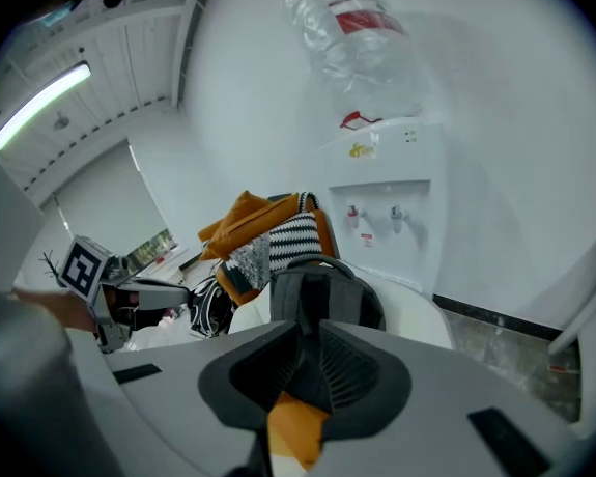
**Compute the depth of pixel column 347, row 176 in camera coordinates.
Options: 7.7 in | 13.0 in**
13.0 in

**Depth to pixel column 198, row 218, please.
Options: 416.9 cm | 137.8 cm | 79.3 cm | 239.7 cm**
239.7 cm

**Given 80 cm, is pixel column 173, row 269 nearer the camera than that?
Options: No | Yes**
No

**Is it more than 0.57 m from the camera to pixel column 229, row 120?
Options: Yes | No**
Yes

